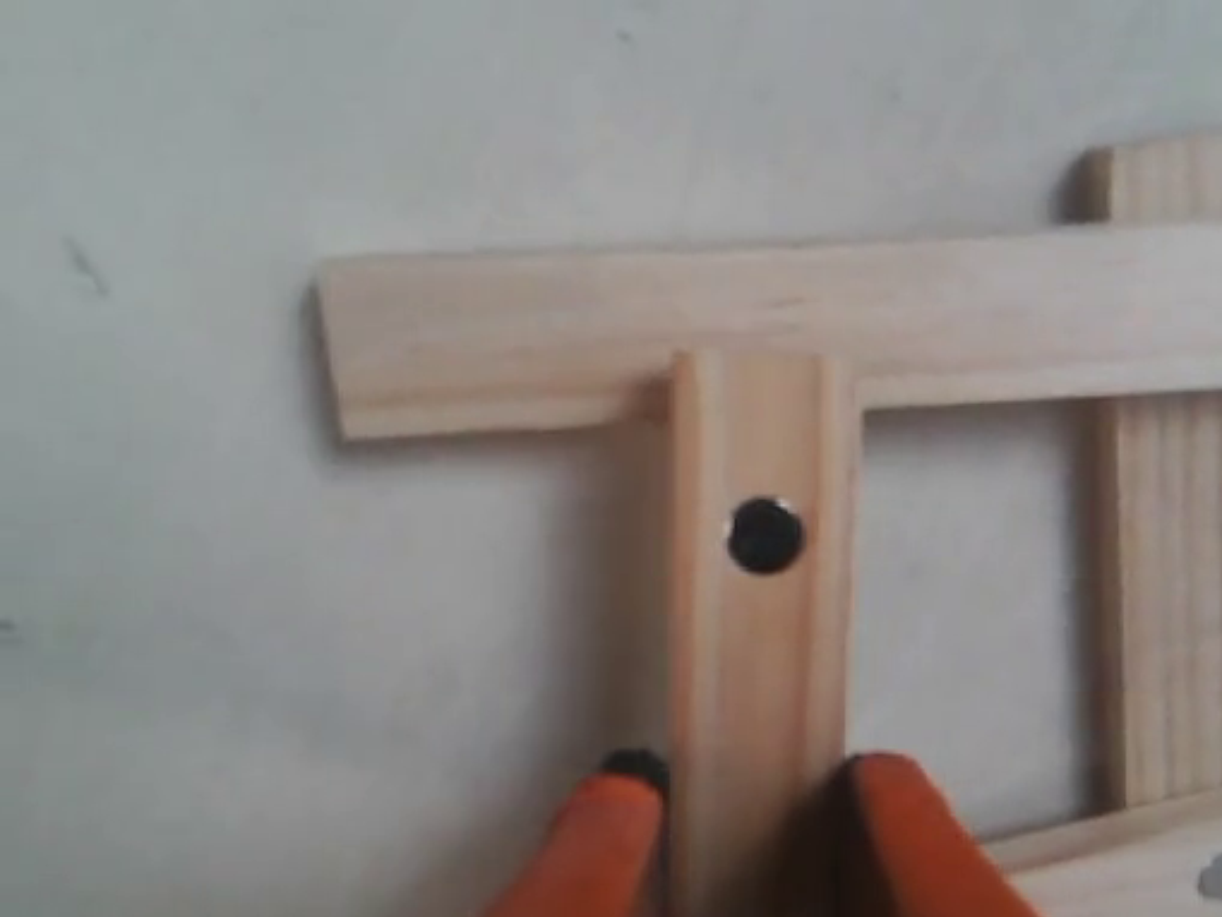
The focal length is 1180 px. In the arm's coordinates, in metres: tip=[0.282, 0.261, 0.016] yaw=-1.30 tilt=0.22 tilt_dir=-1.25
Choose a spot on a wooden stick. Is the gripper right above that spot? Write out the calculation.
Wooden stick: at (764, 598)
Going straight down, the gripper lands at: (759, 838)
Offset right in the picture ≈ -0.001 m
Offset up in the picture ≈ 0.027 m
Picture right, in the arm's axes = (cos(yaw), sin(yaw)) = (cos(-1.30), sin(-1.30)) = (0.267, -0.964)
Picture up, in the arm's axes = (-sin(yaw), cos(yaw)) = (0.964, 0.267)
Move = offset right × picture right + offset up × picture up = -0.001 × (0.267, -0.964) + 0.027 × (0.964, 0.267) = (0.026, 0.008) m
Goal = tip + move = (0.282, 0.261) + (0.026, 0.008) = (0.308, 0.269) m
Length of the move = √(0.026² + 0.008²) = 0.027 m
Lined up (within 0.02 m)? 0.027 ≥ 0.02, so no
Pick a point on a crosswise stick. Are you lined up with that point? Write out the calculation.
Crosswise stick: at (841, 325)
Going straight down, the gripper lands at: (759, 838)
Offset right in the picture ≈ 0.011 m
Offset up in the picture ≈ 0.049 m
Picture right, in the arm's axes = (cos(yaw), sin(yaw)) = (cos(-1.30), sin(-1.30)) = (0.267, -0.964)
Picture up, in the arm's axes = (-sin(yaw), cos(yaw)) = (0.964, 0.267)
Move = offset right × picture right + offset up × picture up = 0.011 × (0.267, -0.964) + 0.049 × (0.964, 0.267) = (0.050, 0.002) m
Goal = tip + move = (0.282, 0.261) + (0.050, 0.002) = (0.332, 0.263) m
Length of the move = √(0.050² + 0.002²) = 0.050 m
Lined up (within 0.02 m)? 0.050 ≥ 0.02, so no
